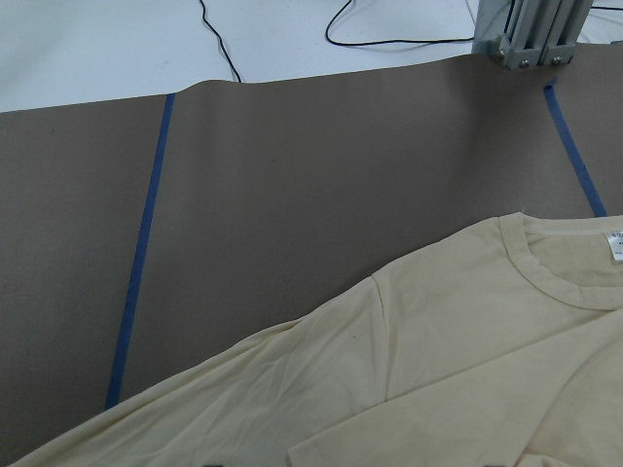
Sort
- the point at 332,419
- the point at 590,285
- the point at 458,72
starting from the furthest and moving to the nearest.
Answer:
the point at 458,72
the point at 590,285
the point at 332,419

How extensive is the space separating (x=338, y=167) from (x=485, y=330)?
19.6cm

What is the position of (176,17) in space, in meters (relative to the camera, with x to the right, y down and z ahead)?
(-0.237, -0.375, 0.784)

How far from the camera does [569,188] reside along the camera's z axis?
15.31 inches

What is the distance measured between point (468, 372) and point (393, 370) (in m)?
0.052

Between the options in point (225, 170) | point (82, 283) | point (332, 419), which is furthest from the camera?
point (225, 170)

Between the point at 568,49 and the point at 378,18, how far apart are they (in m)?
0.350

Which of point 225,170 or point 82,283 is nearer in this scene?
point 82,283

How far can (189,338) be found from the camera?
35.8 centimetres

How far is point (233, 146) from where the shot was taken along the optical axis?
46.2 centimetres

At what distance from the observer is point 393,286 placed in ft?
1.176

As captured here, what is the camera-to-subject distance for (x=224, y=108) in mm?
493

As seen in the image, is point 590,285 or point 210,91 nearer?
point 590,285

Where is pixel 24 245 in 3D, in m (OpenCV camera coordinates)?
(-0.272, 0.013, 0.425)

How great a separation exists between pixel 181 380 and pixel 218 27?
24.43 inches

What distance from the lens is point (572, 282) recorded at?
343 mm

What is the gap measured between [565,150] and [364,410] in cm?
29.4

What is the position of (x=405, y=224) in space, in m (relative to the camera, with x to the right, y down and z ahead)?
(0.080, -0.007, 0.390)

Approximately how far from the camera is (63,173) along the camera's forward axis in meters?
0.469

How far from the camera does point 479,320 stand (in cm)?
33.7

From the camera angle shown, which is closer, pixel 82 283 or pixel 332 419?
pixel 332 419

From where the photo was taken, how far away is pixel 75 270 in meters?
0.403

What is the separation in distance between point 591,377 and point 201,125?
0.415 metres
